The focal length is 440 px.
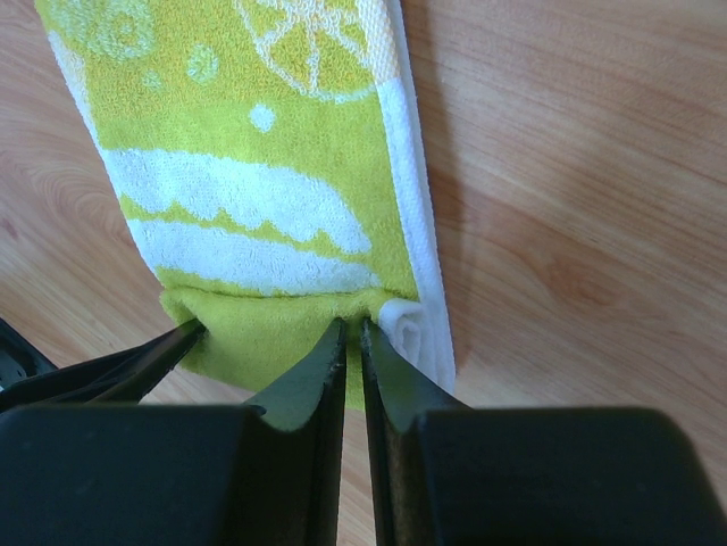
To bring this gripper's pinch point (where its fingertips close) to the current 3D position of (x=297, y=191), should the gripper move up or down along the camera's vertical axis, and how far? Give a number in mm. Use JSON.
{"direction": "up", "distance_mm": 44}

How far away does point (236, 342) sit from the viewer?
0.172m

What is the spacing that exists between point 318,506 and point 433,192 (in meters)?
0.087

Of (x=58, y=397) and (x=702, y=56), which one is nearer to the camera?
(x=702, y=56)

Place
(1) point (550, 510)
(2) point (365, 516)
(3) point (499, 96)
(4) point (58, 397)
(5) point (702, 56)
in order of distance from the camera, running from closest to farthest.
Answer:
(1) point (550, 510)
(5) point (702, 56)
(3) point (499, 96)
(4) point (58, 397)
(2) point (365, 516)

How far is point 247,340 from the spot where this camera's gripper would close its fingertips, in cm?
4.6

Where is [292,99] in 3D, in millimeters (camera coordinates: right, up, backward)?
(-18, 47, -121)

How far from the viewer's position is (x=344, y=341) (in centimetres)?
13.0

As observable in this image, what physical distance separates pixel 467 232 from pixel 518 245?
0.56 inches

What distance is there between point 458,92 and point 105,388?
0.495 feet

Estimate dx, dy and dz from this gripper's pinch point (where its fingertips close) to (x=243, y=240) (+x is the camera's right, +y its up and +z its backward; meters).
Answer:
(-0.038, 0.031, -0.002)

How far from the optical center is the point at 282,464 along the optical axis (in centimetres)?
4.8

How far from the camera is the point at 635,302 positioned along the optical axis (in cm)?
10.9

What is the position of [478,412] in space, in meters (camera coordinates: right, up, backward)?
(0.010, -0.011, -0.035)

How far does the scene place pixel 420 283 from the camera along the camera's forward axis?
12.8cm

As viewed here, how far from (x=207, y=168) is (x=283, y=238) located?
0.035 m

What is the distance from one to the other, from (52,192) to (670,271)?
10.80 inches

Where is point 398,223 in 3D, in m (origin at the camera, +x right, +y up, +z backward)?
(0.011, 0.013, -0.124)

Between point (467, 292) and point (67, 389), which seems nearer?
point (467, 292)

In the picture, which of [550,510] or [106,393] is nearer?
[550,510]

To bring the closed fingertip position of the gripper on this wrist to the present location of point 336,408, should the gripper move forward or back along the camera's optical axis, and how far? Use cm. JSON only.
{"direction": "back", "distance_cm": 5.3}

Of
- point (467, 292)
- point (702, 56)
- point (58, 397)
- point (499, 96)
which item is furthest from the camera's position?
point (58, 397)

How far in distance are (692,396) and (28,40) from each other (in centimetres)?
27.7

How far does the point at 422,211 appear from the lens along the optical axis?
0.119 meters

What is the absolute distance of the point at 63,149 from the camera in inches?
8.31

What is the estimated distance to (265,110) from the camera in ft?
0.415

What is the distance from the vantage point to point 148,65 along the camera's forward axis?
0.138m
